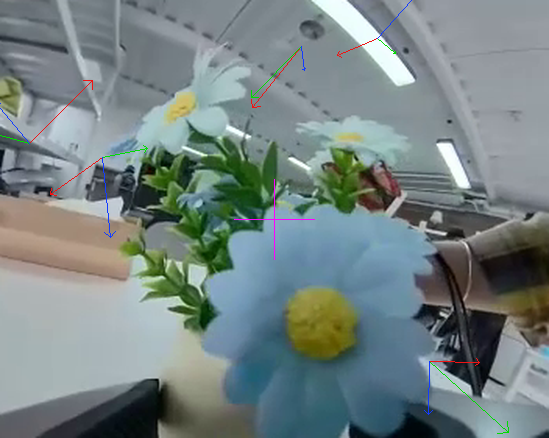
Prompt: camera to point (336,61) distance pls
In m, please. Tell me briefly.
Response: Point (336,61) lies at roughly 2.45 metres from the camera.

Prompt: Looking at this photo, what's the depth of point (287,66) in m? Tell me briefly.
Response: Point (287,66) appears at a camera distance of 2.77 metres.

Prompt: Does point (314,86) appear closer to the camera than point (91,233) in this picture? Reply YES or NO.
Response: NO

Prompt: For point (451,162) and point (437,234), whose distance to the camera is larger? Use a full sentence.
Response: Comparing point (437,234) and point (451,162), the more distant object is point (437,234).

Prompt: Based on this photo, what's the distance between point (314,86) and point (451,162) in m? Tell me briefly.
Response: The estimated distance from point (451,162) to point (314,86) is 2.00 metres.

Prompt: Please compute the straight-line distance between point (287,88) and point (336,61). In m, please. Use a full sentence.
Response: The direct distance between point (287,88) and point (336,61) works out to 0.86 metres.

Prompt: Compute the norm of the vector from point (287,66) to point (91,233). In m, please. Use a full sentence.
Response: A string stretched from point (287,66) to point (91,233) would measure 3.18 metres.

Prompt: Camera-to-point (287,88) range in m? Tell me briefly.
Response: The image puts point (287,88) at a depth of 3.16 metres.

